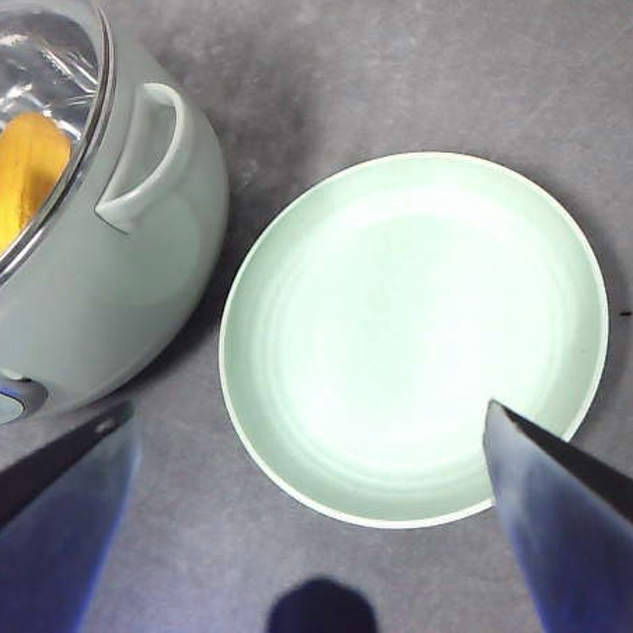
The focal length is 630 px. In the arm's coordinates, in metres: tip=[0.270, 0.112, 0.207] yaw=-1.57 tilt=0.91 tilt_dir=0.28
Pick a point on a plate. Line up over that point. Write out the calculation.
Plate: pixel (423, 286)
Going straight down, the gripper lands at: (446, 540)
Offset right in the picture ~ 0.002 m
Offset up in the picture ~ 0.129 m
Picture right, in the arm's axes = (cos(yaw), sin(yaw)) = (cos(-1.57), sin(-1.57)) = (0.001, -1.000)
Picture up, in the arm's axes = (-sin(yaw), cos(yaw)) = (1.000, 0.001)
Move = offset right * picture right + offset up * picture up = 0.002 * (0.001, -1.000) + 0.129 * (1.000, 0.001) = (0.129, -0.002) m
New position = tip + move = (0.270, 0.112) + (0.129, -0.002) = (0.399, 0.110) m
Distance to move = sqrt(0.129**2 + (-0.002)**2) = 0.129 m
Already lined up (within 0.02 m)? 0.129 >= 0.02, so no
